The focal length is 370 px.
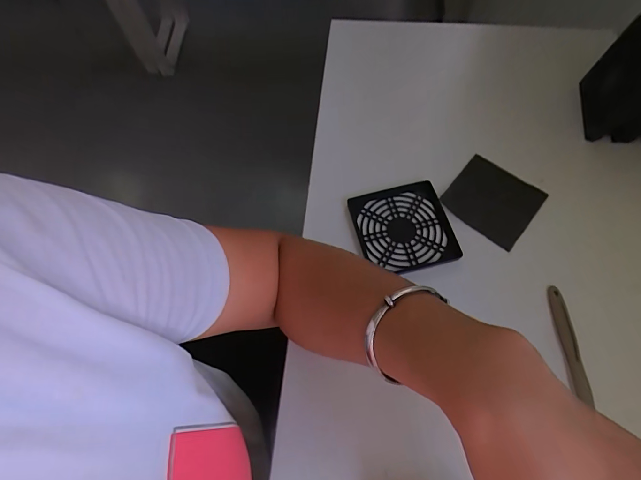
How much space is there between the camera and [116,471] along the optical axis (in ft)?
0.569

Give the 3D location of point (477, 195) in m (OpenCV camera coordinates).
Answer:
(0.178, -0.051, 0.414)

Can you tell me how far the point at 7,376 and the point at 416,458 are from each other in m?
0.287

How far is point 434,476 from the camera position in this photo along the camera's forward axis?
0.297 m

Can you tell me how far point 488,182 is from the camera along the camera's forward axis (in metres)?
0.420

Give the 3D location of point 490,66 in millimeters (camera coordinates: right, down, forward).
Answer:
(305, -312, 657)

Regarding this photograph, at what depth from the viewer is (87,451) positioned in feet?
0.543

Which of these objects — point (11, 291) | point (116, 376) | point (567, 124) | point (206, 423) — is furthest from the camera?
point (567, 124)

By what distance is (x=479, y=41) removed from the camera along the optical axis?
60.7cm

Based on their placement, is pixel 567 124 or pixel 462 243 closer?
pixel 462 243

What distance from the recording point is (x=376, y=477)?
302 mm

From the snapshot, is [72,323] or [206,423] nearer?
[72,323]

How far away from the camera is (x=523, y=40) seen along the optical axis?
0.600m

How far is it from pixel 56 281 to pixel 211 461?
0.464ft

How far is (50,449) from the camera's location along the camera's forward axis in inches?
6.07

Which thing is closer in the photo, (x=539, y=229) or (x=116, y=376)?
(x=116, y=376)

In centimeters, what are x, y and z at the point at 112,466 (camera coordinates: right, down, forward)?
(-9.8, 10.7, 17.3)

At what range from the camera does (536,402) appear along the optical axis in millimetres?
151

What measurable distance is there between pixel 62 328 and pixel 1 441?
44 mm

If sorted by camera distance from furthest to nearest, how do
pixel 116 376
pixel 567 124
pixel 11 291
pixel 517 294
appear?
pixel 567 124 > pixel 517 294 > pixel 116 376 > pixel 11 291

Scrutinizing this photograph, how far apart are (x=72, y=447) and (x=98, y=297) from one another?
0.065m

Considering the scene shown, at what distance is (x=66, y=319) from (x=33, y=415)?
0.040 m

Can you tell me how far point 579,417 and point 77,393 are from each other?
0.218 m
